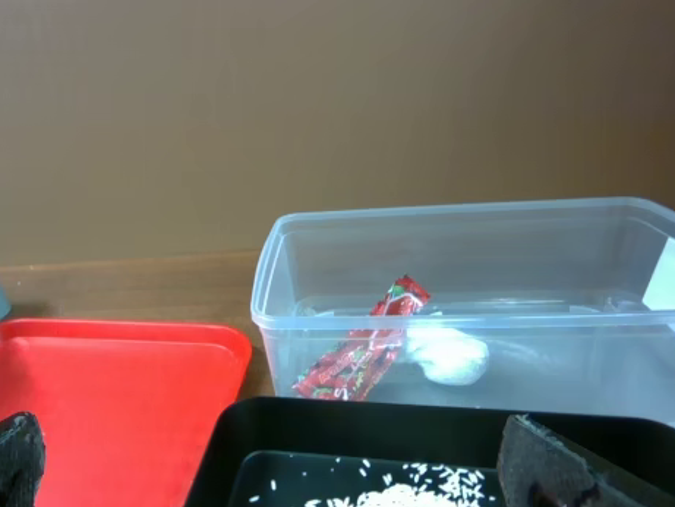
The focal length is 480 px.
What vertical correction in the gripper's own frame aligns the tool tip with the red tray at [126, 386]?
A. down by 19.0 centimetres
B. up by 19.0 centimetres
A
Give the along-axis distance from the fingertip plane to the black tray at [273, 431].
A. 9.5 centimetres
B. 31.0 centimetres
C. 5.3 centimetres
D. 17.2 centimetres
D
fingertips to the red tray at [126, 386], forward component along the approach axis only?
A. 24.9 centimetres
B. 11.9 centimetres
A
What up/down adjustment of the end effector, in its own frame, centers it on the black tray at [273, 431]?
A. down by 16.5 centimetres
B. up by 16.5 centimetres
A
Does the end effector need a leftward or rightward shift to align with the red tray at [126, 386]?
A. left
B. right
A
